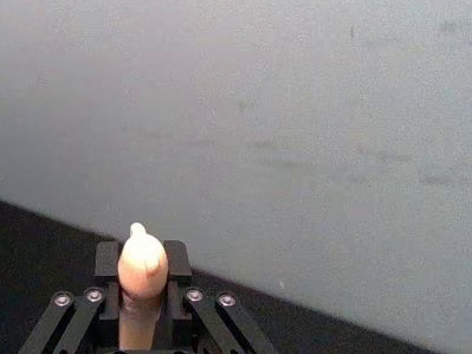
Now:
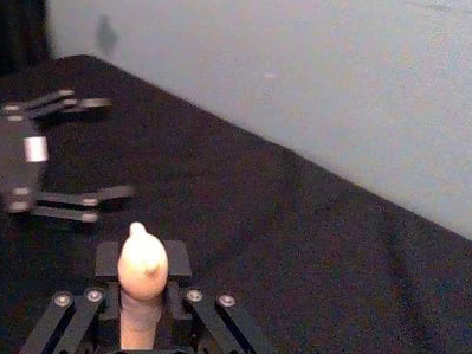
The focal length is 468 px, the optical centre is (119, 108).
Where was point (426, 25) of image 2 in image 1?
[153, 145]
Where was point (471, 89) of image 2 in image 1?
[184, 180]
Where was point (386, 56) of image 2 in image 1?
[141, 165]
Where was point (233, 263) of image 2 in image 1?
hidden
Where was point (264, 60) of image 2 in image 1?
[81, 177]
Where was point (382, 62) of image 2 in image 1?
[141, 169]
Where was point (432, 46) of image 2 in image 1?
[159, 157]
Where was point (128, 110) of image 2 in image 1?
out of view
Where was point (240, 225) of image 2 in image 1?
hidden
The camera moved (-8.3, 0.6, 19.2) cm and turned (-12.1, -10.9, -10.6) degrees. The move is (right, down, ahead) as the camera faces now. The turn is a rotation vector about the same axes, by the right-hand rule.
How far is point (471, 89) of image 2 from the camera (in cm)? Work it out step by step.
Same point in image 1: (184, 180)
Lens distortion: too large to triangulate
Estimated depth ≈ 33.2 cm
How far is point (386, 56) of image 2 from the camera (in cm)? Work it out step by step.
Same point in image 1: (141, 165)
Lens distortion: small
Corrected for the turn = (141, 165) rotated by (12.1, 10.9, 10.6) degrees = (230, 78)
Shift in x = 230 - 386 = -156 px
Pixels from centre = 230 - 119 = 111 px
Depth = (focal length × move right - pixels from centre × move ahead) / shift = (468 × (-8.3) - 111 × 19.2) / (-156) = (-3884.4 - 2131.2) / (-156) = -6015.6 / (-156) = 38.6 cm
